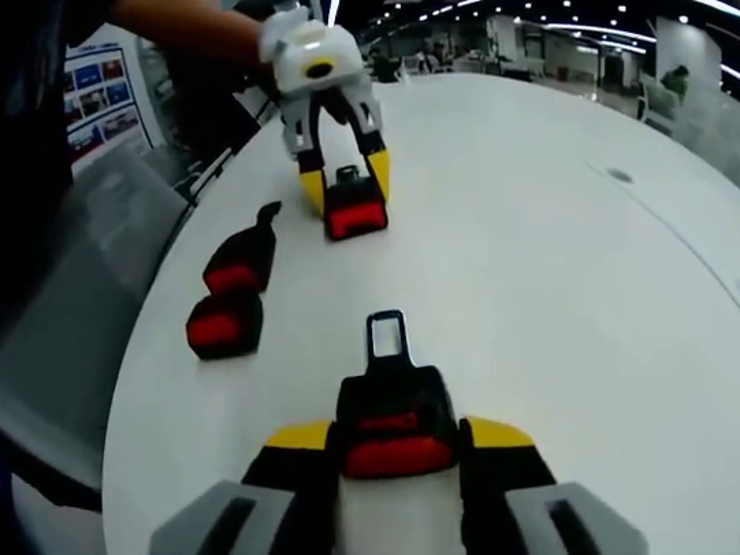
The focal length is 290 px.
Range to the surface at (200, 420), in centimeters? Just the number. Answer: 14.4
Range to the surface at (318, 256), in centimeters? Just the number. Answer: 23.4
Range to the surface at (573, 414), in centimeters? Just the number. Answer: 10.4
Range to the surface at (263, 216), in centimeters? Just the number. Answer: 29.3
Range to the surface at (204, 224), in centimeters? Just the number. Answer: 34.8
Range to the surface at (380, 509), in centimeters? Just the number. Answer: 9.6
